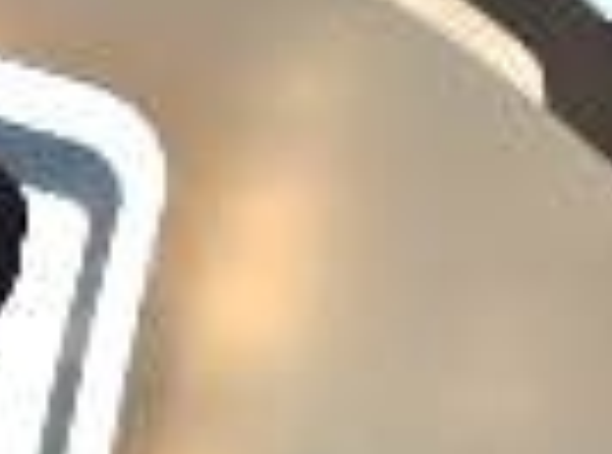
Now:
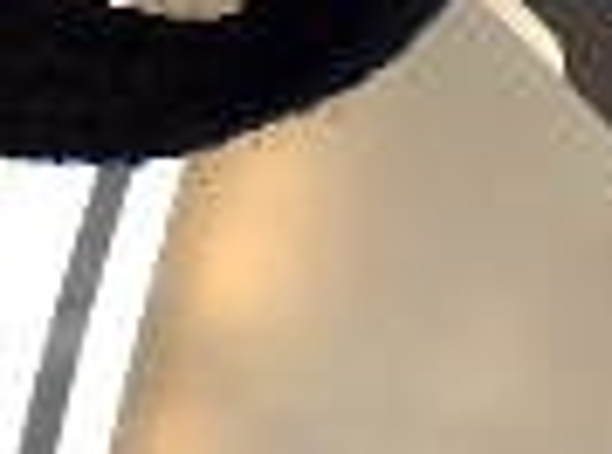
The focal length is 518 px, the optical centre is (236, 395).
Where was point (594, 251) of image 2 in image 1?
[579, 258]
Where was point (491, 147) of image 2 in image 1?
[465, 169]
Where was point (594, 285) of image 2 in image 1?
[581, 292]
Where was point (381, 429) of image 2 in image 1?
[372, 447]
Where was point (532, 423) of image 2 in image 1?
[526, 431]
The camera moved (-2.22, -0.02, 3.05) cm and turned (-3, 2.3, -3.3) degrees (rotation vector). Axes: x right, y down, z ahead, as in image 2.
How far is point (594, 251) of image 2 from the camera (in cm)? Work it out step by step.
Same point in image 1: (579, 258)
Lens distortion: too large to triangulate
Depth by eye ~ 55.0 cm
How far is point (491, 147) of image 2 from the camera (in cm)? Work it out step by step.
Same point in image 1: (465, 169)
Lens distortion: too large to triangulate
Depth by eye ~ 45.9 cm
